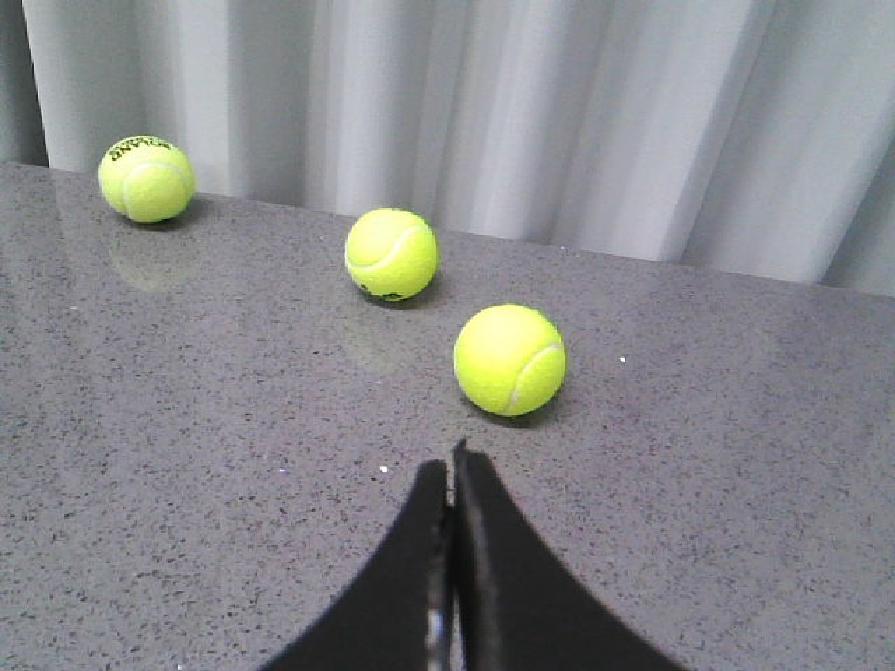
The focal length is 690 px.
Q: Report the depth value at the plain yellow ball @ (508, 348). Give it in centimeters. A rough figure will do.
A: The plain yellow ball @ (508, 348) sits about 39 cm away.
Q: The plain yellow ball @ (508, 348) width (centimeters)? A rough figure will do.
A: About 6 cm.
